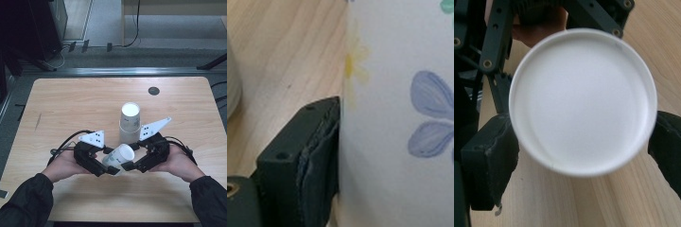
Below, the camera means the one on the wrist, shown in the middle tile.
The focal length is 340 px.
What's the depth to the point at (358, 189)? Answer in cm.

7.9 centimetres

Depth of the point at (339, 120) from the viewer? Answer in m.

0.089 metres

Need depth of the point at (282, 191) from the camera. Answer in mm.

71 millimetres

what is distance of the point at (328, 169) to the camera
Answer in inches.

3.4 inches

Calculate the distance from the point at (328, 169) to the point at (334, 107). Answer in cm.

1.6 centimetres

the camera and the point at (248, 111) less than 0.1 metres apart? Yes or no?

No

